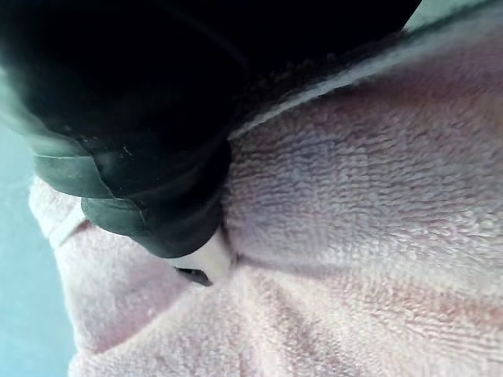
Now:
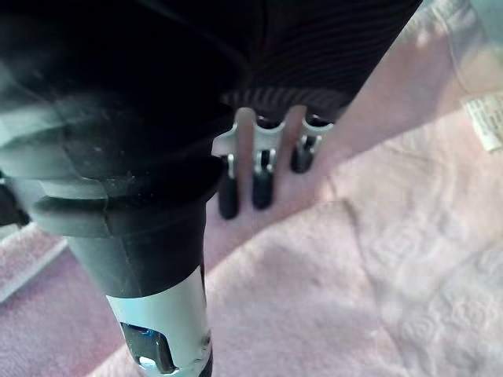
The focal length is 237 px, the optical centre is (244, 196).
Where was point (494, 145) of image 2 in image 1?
out of view
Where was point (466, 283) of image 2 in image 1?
out of view
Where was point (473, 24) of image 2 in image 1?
out of view
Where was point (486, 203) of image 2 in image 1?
out of view
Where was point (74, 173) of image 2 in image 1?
on the gripper
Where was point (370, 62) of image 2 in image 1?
on the gripper
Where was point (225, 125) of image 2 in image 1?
on the gripper
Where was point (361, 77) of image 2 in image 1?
on the gripper
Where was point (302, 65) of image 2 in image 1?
on the gripper
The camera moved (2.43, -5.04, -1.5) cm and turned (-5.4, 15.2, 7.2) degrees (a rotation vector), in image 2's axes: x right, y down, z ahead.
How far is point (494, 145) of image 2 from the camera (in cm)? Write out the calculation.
In image 1: out of view, so can't triangulate
Estimated depth ≈ 18.6 cm
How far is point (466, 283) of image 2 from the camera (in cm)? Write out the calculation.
In image 1: out of view, so can't triangulate
Estimated depth ≈ 18.4 cm
